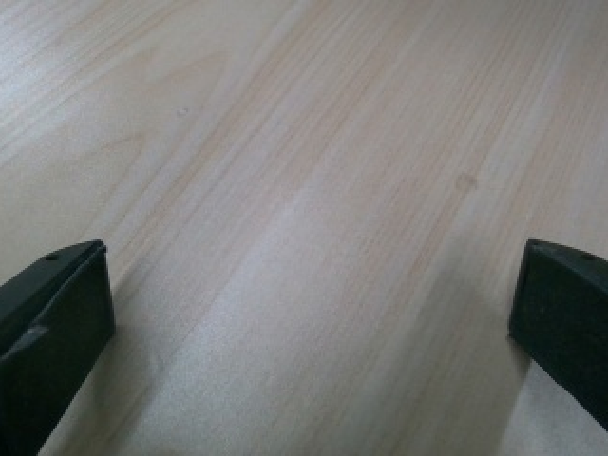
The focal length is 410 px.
(1) For this image, determine the depth of the point at (x=265, y=346).
Solution: 9.8 cm
(2) Which object has the greater depth, the point at (x=316, y=413) or the point at (x=113, y=19)?
Solution: the point at (x=113, y=19)
(3) The point at (x=513, y=382) — depth?
Solution: 9.8 cm
(4) Order the point at (x=65, y=128) and the point at (x=432, y=23) by distance to the camera: which is closest?
Solution: the point at (x=65, y=128)
(5) If you stretched a string from the point at (x=542, y=255) straight to the point at (x=513, y=382), how long would it be?
Solution: 3.4 cm
